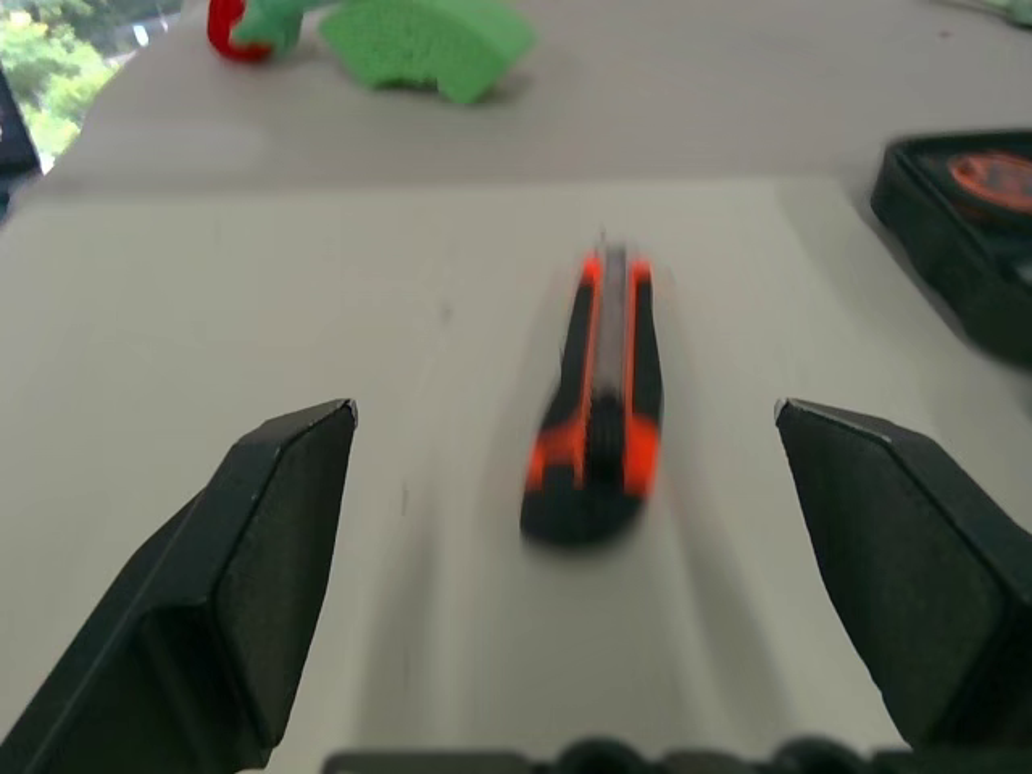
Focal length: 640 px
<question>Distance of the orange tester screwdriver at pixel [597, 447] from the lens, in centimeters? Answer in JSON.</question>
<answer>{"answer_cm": 17.3}</answer>
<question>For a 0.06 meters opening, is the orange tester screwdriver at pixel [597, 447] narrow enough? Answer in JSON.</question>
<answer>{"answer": true}</answer>
